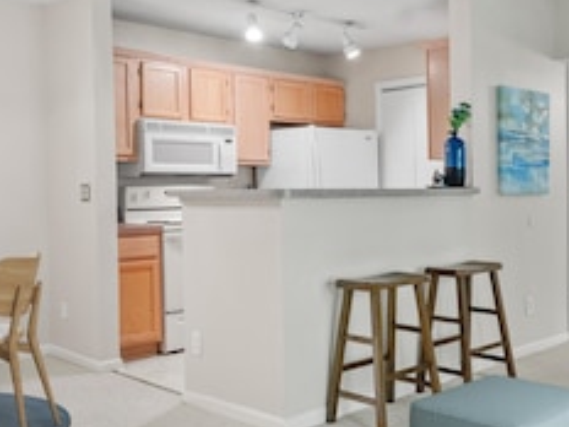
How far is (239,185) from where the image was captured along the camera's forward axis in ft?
22.1

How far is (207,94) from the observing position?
616cm

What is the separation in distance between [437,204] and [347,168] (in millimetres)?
2251

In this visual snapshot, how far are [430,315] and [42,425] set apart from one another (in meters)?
2.00

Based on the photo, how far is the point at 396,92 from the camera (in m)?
6.59

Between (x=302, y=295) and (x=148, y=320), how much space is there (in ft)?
6.93

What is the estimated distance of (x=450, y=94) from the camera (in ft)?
15.6

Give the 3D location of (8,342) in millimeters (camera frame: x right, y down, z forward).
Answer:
(-1251, 603, 3970)

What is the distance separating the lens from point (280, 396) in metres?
3.69

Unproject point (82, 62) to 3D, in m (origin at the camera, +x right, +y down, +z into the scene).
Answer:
(-1.26, -1.00, 5.26)

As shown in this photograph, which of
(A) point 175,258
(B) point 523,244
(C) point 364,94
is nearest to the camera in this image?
(B) point 523,244

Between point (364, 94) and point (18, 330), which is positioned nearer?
point (18, 330)

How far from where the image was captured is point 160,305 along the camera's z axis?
560 cm

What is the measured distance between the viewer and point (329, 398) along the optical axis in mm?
3787

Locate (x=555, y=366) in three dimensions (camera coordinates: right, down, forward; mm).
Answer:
(1712, 977, 4456)

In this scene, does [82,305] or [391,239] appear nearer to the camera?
[391,239]

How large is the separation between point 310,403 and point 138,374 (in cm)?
163

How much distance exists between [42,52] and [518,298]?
3.76m

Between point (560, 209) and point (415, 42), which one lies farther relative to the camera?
point (415, 42)

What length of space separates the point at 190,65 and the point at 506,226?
2.84 meters

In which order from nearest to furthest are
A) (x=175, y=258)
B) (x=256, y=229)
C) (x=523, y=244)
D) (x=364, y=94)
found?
(x=256, y=229)
(x=523, y=244)
(x=175, y=258)
(x=364, y=94)

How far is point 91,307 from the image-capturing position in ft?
17.4

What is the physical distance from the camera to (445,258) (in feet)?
14.2
